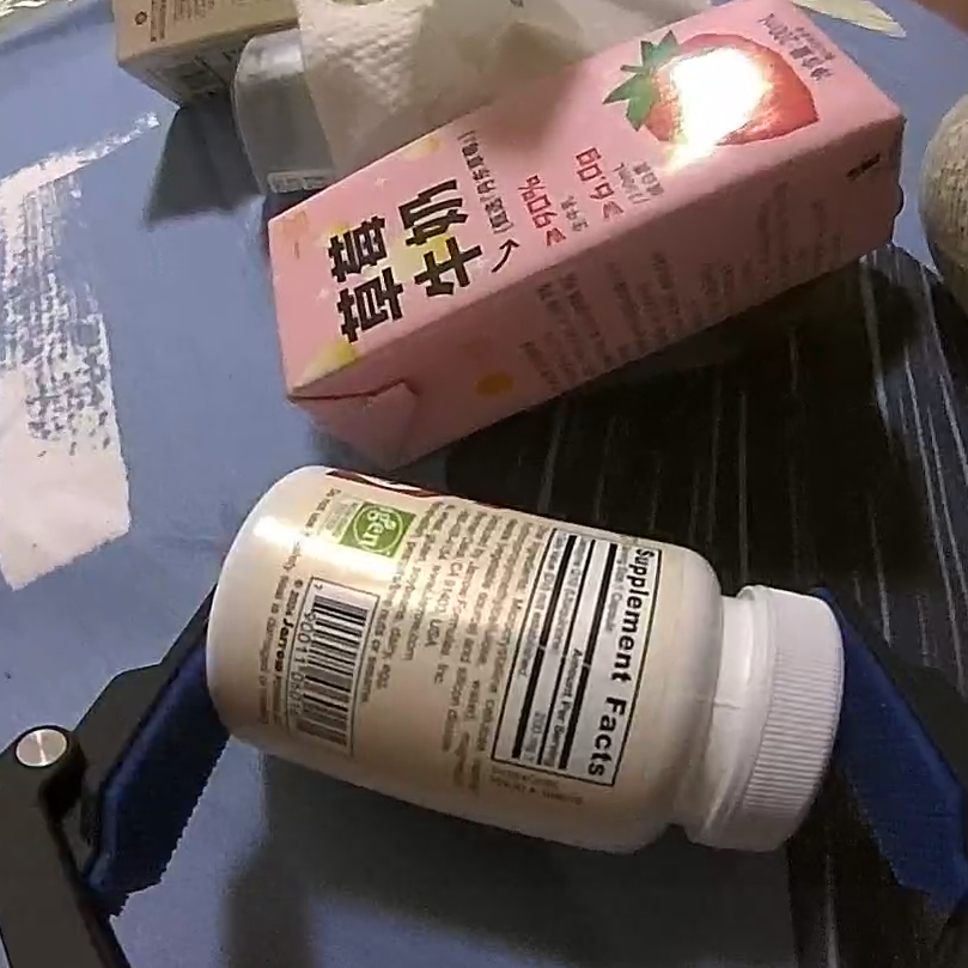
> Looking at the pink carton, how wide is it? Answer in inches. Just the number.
2.3
